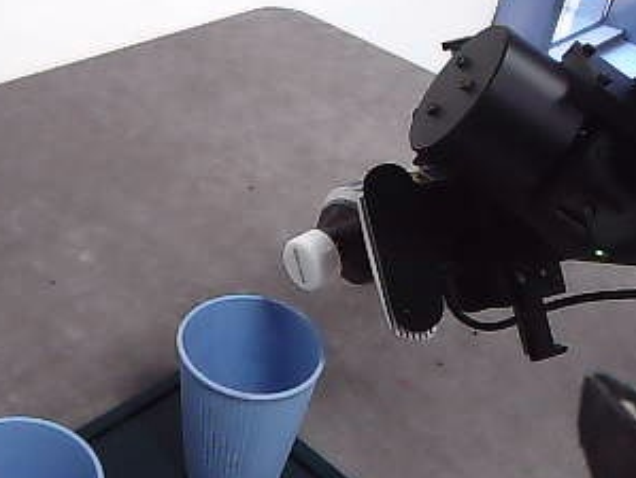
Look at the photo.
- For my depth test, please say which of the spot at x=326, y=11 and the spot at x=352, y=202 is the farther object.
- the spot at x=326, y=11
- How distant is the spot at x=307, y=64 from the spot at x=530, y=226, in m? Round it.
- 0.72m
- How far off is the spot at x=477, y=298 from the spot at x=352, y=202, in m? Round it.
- 0.08m
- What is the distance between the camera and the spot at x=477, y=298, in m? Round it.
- 0.47m
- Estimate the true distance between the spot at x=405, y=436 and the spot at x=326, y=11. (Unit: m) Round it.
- 0.83m
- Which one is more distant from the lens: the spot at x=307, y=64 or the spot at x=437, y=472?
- the spot at x=307, y=64
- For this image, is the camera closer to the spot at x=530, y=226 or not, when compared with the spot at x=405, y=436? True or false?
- true
